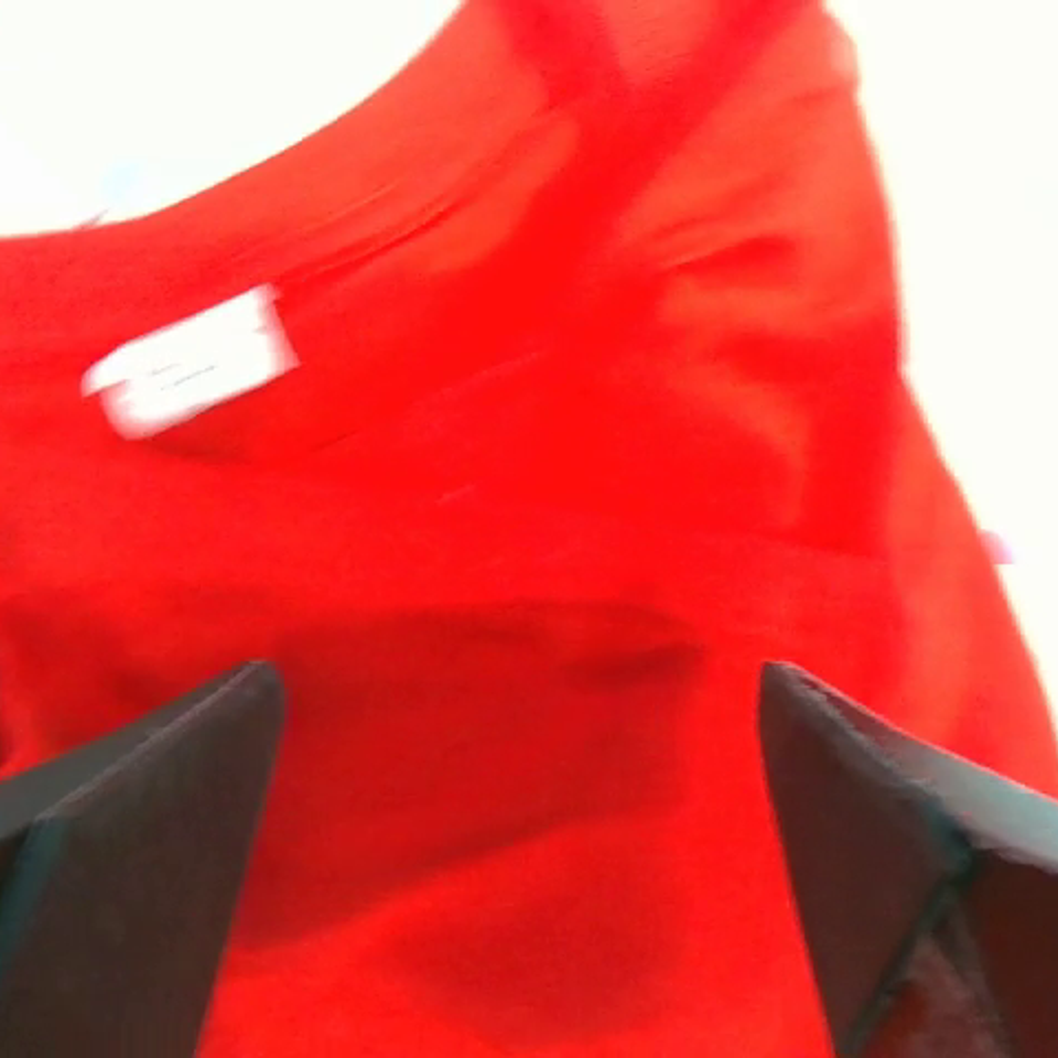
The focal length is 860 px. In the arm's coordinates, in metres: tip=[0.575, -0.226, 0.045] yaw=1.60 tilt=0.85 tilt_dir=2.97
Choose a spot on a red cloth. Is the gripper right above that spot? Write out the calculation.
Red cloth: at (596, 457)
Going straight down, the gripper lands at: (496, 660)
Gap right in the picture ≈ 0.019 m
Gap up in the picture ≈ 0.039 m
Picture right, in the arm's axes = (cos(yaw), sin(yaw)) = (cos(1.60), sin(1.60)) = (-0.029, 1.000)
Picture up, in the arm's axes = (-sin(yaw), cos(yaw)) = (-1.000, -0.029)
Move = gap right × picture right + gap up × picture up = 0.019 × (-0.029, 1.000) + 0.039 × (-1.000, -0.029) = (-0.040, 0.018) m
New position = tip + move = (0.575, -0.226) + (-0.040, 0.018) = (0.535, -0.208) m
Length of the move = √((-0.040)² + 0.018²) = 0.044 m
Lined up (within 0.02 m)? 0.044 ≥ 0.02, so no
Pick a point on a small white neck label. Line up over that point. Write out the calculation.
Small white neck label: at (192, 364)
Going straight down, the gripper lands at: (496, 660)
Gap right in the picture ≈ -0.055 m
Gap up in the picture ≈ 0.055 m
Picture right, in the arm's axes = (cos(yaw), sin(yaw)) = (cos(1.60), sin(1.60)) = (-0.029, 1.000)
Picture up, in the arm's axes = (-sin(yaw), cos(yaw)) = (-1.000, -0.029)
Move = gap right × picture right + gap up × picture up = -0.055 × (-0.029, 1.000) + 0.055 × (-1.000, -0.029) = (-0.053, -0.057) m
New position = tip + move = (0.575, -0.226) + (-0.053, -0.057) = (0.522, -0.283) m
Length of the move = √((-0.053)² + (-0.057)²) = 0.078 m
Lined up before the move (within 0.02 m)? 0.078 ≥ 0.02, so no
